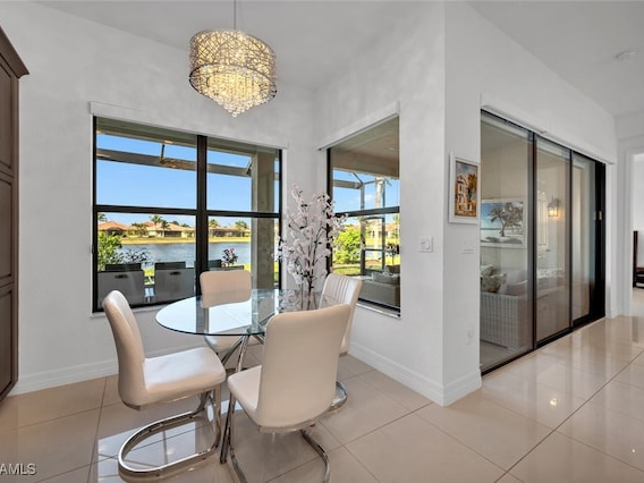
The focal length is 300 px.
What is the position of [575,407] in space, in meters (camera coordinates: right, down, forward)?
(1.91, 1.25, 2.27)

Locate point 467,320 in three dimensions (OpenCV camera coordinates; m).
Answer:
(1.23, 0.66, 2.53)

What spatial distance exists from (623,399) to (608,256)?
323cm

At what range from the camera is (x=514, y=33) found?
108 inches

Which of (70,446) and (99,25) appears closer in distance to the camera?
(70,446)

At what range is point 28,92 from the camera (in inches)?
96.9

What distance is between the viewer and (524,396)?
243 centimetres

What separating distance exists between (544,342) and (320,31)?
13.7 feet

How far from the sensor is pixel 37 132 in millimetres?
2498

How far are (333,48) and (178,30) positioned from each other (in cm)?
151

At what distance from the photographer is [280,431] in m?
1.39

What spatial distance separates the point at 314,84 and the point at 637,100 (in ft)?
14.4

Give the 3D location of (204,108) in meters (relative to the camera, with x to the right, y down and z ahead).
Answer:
(-1.27, -1.44, 3.23)

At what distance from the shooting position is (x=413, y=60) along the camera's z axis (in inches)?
101

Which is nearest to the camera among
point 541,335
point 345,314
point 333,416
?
point 345,314

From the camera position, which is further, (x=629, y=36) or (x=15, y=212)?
(x=629, y=36)

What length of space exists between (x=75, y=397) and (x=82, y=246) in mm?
1251

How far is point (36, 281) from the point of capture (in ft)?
8.22

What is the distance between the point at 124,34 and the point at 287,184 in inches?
84.5

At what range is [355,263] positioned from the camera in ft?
11.6

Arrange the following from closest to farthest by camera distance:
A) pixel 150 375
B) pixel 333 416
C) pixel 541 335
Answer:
1. pixel 150 375
2. pixel 333 416
3. pixel 541 335

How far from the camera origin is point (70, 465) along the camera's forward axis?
168 cm

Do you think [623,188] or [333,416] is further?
[623,188]
